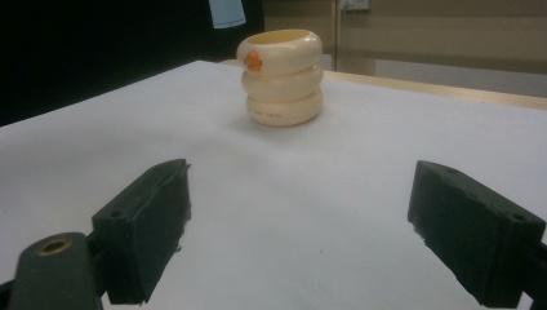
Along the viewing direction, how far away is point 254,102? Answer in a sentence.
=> The z-distance from the camera to point 254,102 is 345 mm.
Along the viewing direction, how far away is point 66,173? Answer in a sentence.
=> The z-distance from the camera to point 66,173 is 314 mm.
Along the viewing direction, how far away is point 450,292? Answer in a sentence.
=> The z-distance from the camera to point 450,292 is 162 mm.
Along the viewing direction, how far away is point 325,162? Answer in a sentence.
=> The z-distance from the camera to point 325,162 is 281 mm.
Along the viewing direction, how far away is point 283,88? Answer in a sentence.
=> The z-distance from the camera to point 283,88 is 318 mm.
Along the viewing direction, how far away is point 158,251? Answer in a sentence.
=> The z-distance from the camera to point 158,251 is 74 mm.
